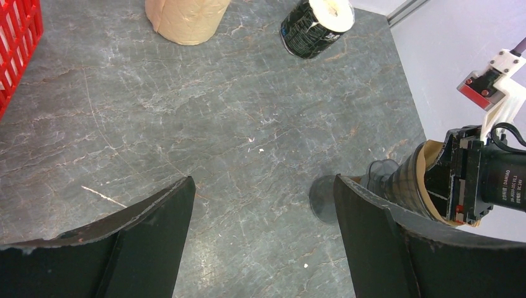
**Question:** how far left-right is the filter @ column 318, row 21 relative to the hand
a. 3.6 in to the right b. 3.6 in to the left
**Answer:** a

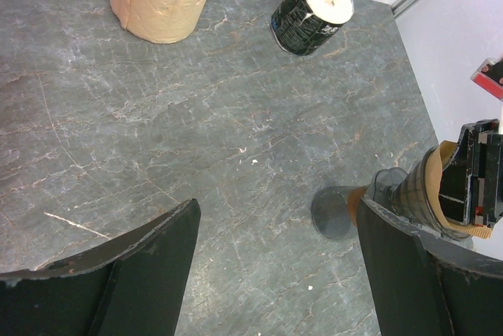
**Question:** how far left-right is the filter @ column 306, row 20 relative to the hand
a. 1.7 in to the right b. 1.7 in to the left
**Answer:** a

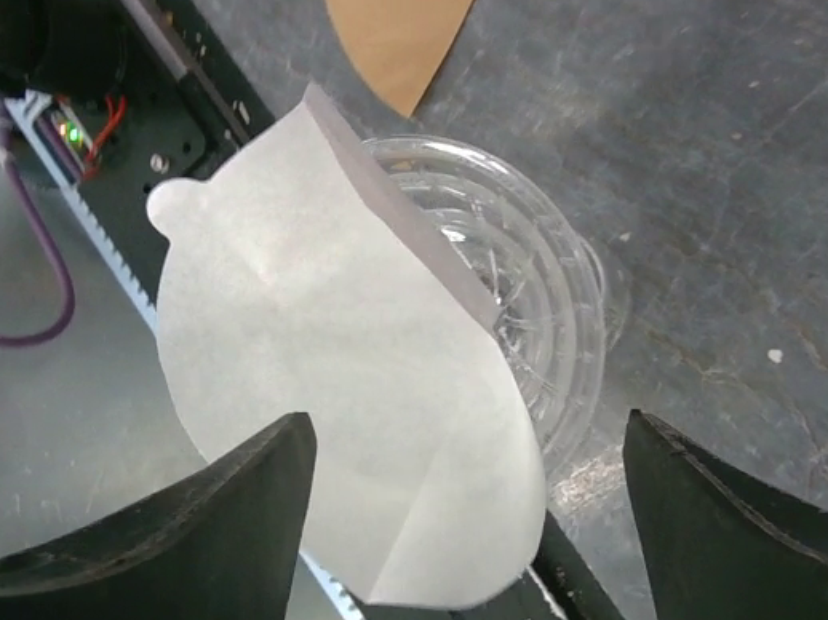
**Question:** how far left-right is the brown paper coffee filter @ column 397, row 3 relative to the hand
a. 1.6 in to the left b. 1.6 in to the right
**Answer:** a

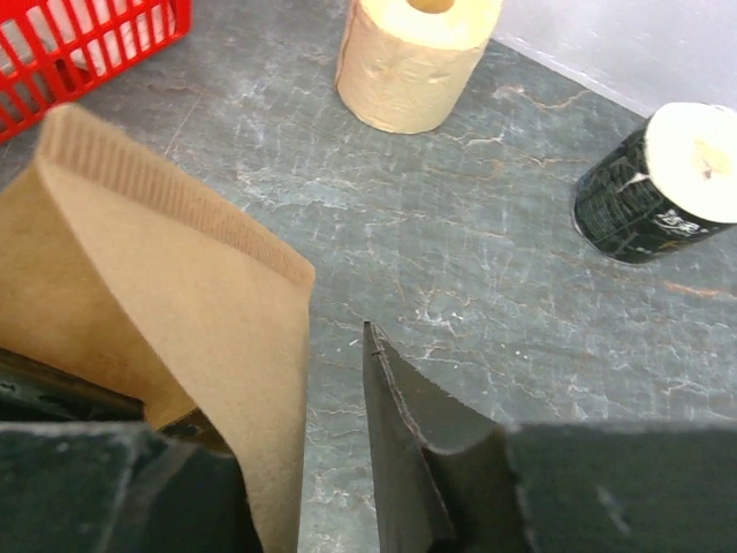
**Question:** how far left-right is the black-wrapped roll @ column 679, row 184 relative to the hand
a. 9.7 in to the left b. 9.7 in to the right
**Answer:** b

